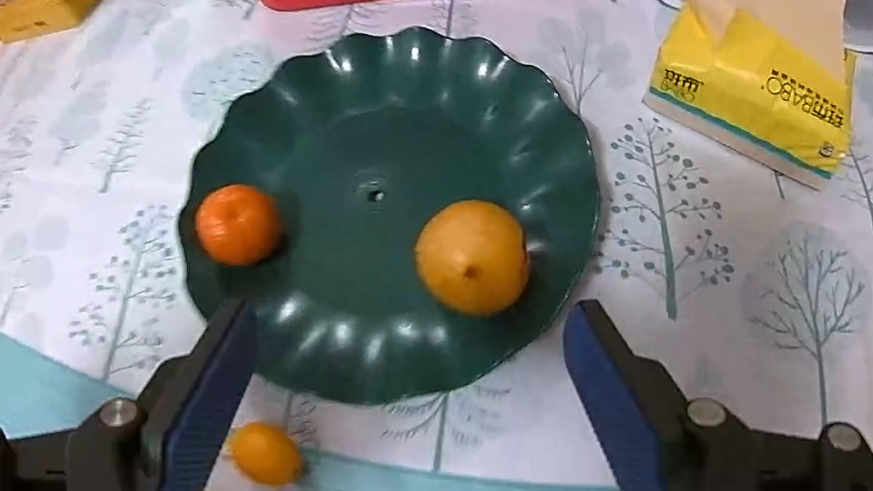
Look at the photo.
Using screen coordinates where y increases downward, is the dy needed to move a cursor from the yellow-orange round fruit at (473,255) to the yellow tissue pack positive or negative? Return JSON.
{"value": "negative"}
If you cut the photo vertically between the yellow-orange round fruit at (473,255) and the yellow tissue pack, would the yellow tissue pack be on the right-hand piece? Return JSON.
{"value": "yes"}
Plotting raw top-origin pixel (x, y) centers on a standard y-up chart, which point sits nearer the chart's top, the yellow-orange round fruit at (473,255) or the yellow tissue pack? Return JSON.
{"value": "the yellow-orange round fruit"}
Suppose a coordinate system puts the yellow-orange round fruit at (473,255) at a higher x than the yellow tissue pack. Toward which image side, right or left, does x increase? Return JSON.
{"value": "left"}
